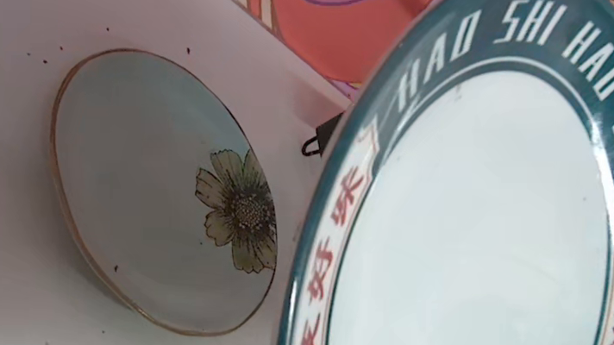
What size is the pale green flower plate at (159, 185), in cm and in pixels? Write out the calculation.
Real size ≈ 19.7 cm
Edges: (94, 56), (231, 331)
Apparent size = √((231 - 94)² + (331 - 56)²) = 307 px
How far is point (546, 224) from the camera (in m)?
0.210
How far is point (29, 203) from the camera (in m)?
0.329
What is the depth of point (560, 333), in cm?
22.8
